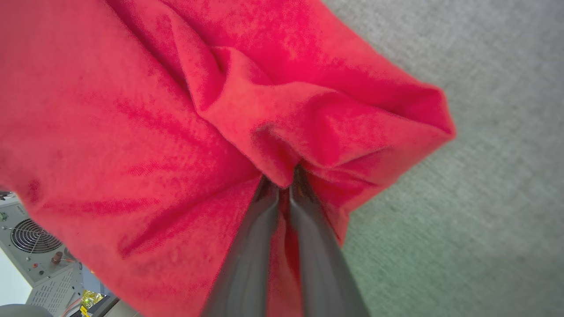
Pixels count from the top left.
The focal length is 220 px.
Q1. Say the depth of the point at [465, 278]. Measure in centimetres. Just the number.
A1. 7.7

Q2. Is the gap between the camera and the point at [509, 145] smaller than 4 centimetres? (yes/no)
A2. No

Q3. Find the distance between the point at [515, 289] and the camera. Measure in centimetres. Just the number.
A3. 7.2

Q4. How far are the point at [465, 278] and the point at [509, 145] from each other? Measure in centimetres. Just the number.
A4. 5.1

